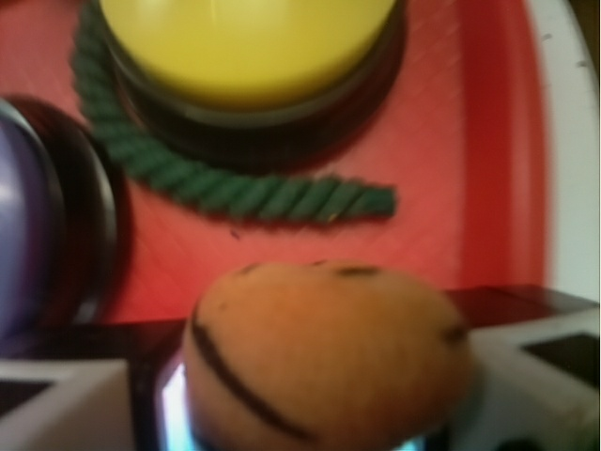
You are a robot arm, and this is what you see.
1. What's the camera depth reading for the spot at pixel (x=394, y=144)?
0.094 m
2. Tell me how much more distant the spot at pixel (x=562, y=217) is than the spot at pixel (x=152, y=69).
0.032 m
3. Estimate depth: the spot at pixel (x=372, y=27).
0.060 m
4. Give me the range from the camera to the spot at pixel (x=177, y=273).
0.089 m
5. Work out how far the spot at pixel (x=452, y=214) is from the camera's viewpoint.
0.092 m
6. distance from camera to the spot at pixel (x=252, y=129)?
0.071 m
